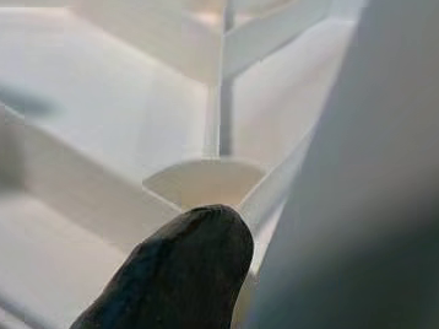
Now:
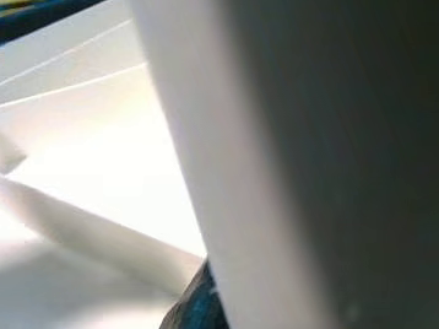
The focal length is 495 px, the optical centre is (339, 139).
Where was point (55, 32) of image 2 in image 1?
out of view
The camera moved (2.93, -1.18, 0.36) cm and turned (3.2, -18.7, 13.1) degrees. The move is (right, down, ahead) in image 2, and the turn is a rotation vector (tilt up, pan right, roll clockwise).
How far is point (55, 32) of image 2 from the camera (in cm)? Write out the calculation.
Match in image 1: out of view, so can't triangulate
Estimated depth ≈ 30.4 cm
